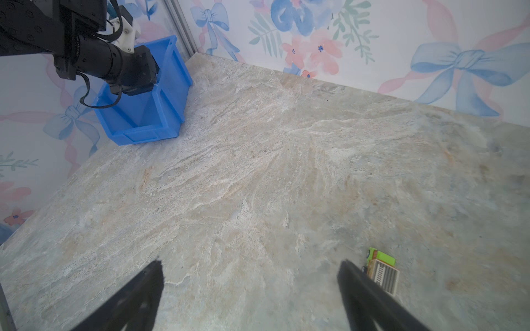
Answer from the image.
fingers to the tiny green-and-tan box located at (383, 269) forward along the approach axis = 0.08 meters
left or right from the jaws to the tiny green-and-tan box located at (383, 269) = right
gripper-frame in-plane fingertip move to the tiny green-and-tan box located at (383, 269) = right 0.16 meters and down 0.12 meters
